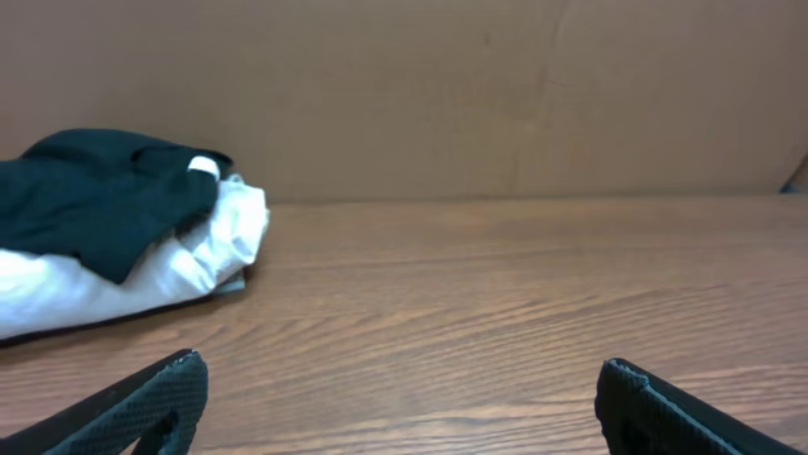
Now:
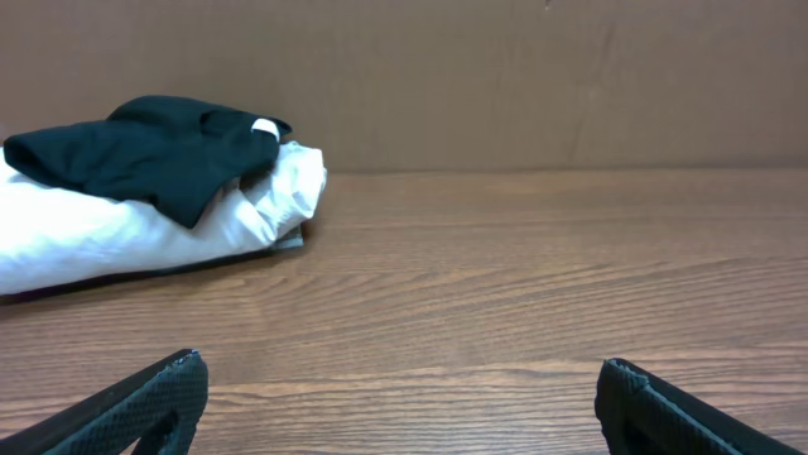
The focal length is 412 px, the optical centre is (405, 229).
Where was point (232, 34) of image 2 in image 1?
[168, 65]
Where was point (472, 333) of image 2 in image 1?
[414, 380]
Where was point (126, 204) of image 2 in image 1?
[45, 259]
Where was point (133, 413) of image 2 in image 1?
on the gripper
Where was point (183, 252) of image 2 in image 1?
[111, 306]
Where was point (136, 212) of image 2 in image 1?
[57, 269]
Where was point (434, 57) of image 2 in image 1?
[379, 93]
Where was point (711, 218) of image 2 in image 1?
[634, 248]
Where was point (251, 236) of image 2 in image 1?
[188, 286]
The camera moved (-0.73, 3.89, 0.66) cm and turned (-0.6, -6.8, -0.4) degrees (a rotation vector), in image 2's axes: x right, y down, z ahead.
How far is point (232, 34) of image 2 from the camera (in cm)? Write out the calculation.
Same point in image 1: (168, 65)
Lens distortion: small
Without the rotation = (168, 65) rotated by (0.6, 6.8, 0.4) degrees = (229, 68)
Shift in y = 68 - 34 = 34 px
Pixels from centre = 68 - 229 = -161 px
Depth = (focal length * move down - pixels from centre * move ahead) / shift = (412 * 3.89 - (-161) * 0.66) / 34 = (1602.68 - (-106.26)) / 34 = 1708.94 / 34 = 50.3 cm
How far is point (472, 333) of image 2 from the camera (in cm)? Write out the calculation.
Same point in image 1: (414, 380)
Lens distortion: small
Without the rotation = (414, 380) rotated by (0.6, 6.8, 0.4) degrees = (462, 377)
Shift in y = 377 - 333 = 44 px
Pixels from centre = 377 - 229 = 148 px
Depth = (focal length * move down - pixels from centre * move ahead) / shift = (412 * 3.89 - 148 * 0.66) / 44 = (1602.68 - 97.68) / 44 = 1505 / 44 = 34.2 cm
